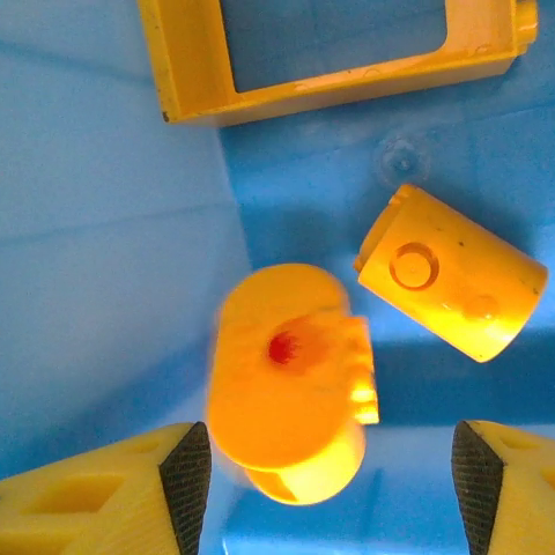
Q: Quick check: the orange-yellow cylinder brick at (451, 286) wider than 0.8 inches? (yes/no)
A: yes
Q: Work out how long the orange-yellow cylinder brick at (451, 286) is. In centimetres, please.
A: 4.9 centimetres
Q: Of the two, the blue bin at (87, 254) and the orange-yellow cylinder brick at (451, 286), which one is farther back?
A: the orange-yellow cylinder brick
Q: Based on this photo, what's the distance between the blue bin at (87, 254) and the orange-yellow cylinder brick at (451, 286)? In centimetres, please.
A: 8.9 centimetres
